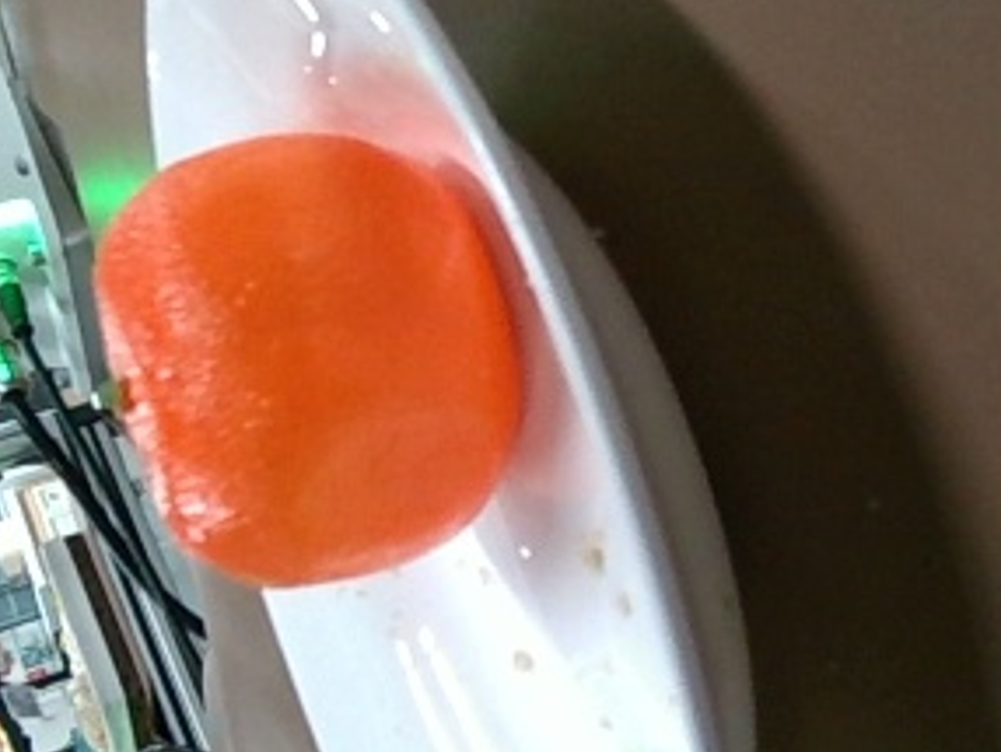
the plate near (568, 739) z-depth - 0.231 m.
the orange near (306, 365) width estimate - 0.061 m.
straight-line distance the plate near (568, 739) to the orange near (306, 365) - 0.083 m.
